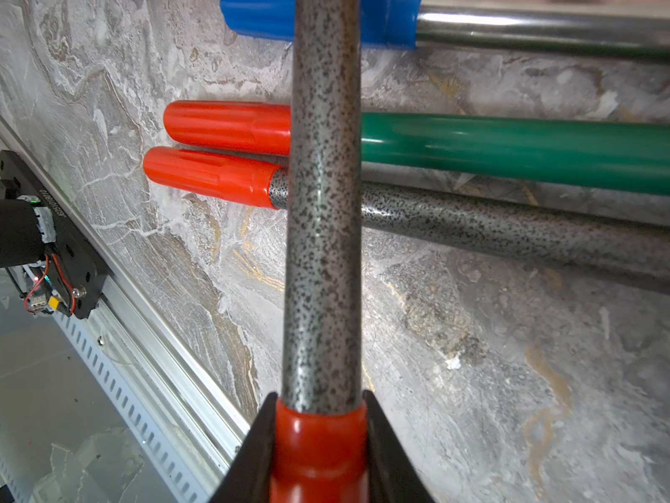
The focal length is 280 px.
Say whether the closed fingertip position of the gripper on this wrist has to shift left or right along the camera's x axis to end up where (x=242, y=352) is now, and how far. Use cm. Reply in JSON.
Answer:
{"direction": "left", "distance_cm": 6.7}

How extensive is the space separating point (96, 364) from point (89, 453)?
0.392 ft

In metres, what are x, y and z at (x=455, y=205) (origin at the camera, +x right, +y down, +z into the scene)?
(0.050, -0.018, 0.120)

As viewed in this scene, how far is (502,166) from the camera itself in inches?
4.62

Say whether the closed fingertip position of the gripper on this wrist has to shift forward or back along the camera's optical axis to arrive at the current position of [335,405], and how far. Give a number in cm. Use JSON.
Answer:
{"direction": "back", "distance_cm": 3.5}

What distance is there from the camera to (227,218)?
0.648ft

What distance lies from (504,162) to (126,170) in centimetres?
27.2

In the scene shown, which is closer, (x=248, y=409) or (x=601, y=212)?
(x=601, y=212)

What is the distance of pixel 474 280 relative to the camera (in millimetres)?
147

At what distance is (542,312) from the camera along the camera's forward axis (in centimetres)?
13.8

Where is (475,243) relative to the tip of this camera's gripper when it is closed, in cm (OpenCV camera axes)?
(6.2, -5.3, 2.3)

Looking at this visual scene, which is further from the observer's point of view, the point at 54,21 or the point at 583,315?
the point at 54,21

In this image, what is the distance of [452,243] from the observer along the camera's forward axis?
12.3 centimetres

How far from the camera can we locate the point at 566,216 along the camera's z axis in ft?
0.36

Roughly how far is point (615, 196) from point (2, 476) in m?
0.82

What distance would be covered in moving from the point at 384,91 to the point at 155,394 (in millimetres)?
299

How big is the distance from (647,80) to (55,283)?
0.45 m

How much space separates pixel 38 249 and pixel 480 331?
37.4 cm

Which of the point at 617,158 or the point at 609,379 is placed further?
the point at 609,379

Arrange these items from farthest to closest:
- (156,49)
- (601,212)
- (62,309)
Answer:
(62,309)
(156,49)
(601,212)

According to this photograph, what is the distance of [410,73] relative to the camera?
0.14 metres

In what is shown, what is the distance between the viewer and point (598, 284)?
129 millimetres

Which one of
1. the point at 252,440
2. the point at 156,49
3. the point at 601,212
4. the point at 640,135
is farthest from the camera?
the point at 156,49

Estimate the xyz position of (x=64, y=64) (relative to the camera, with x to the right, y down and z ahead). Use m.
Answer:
(-0.246, -0.158, 0.240)

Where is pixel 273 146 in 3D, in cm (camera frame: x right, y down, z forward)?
(-3.4, -5.3, 15.0)

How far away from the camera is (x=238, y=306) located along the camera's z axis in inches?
8.08

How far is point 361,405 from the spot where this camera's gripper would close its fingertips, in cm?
3.7
